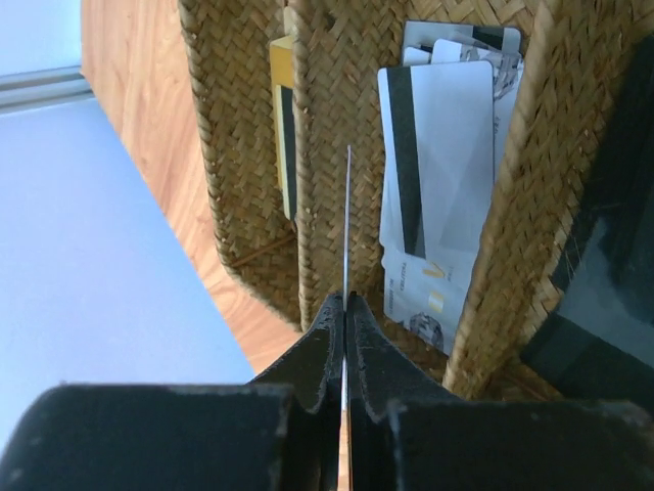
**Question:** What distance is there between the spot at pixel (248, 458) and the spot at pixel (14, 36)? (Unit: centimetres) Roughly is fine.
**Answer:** 62

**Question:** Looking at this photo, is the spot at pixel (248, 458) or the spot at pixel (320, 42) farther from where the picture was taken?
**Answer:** spot at pixel (320, 42)

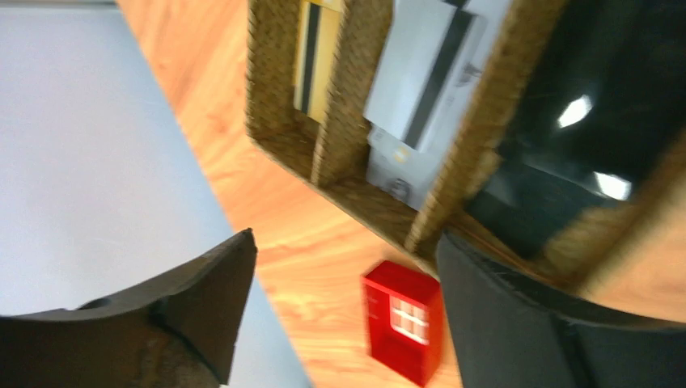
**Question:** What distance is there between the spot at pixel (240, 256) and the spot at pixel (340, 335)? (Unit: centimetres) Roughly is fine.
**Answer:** 33

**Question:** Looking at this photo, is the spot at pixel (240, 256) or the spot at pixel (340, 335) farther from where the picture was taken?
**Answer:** spot at pixel (340, 335)

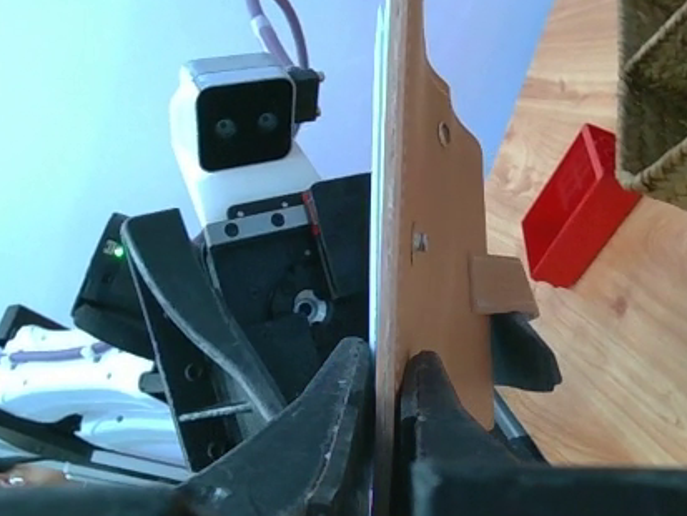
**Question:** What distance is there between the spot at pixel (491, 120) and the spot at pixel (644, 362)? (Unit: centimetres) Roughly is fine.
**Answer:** 46

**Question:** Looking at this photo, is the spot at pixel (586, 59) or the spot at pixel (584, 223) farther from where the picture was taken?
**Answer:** spot at pixel (586, 59)

